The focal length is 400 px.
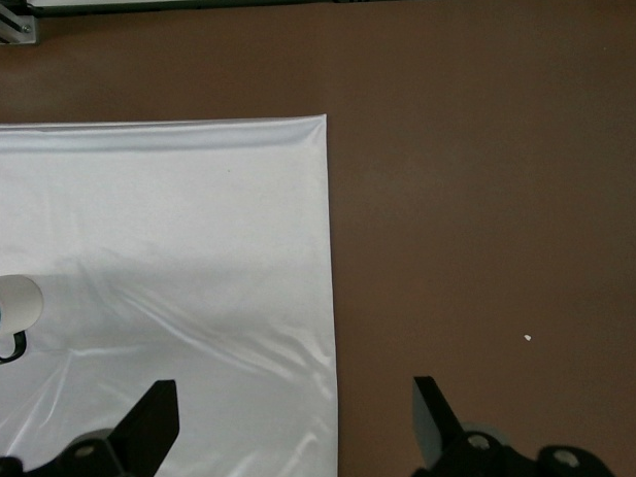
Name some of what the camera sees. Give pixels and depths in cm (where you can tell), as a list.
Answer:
- small white crumb (527, 337): 51.7 cm
- mug (17, 302)

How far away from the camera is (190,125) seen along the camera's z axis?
520mm

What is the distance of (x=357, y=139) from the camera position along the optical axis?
51.5 centimetres

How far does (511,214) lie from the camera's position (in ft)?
1.678

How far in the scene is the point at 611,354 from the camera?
520 mm

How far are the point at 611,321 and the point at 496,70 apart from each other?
1.196ft

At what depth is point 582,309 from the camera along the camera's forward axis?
51.7 cm

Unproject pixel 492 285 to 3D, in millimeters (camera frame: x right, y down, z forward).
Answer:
(227, 62, 515)

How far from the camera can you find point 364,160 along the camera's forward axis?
1.689 ft

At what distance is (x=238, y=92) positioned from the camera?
521 millimetres

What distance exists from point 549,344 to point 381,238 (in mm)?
264

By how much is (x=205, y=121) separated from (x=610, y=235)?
0.552 metres

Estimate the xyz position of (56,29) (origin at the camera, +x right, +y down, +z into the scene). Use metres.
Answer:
(-0.346, -0.277, 0.527)

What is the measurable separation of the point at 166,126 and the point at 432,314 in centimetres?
42.4

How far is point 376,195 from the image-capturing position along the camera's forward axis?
0.515 metres
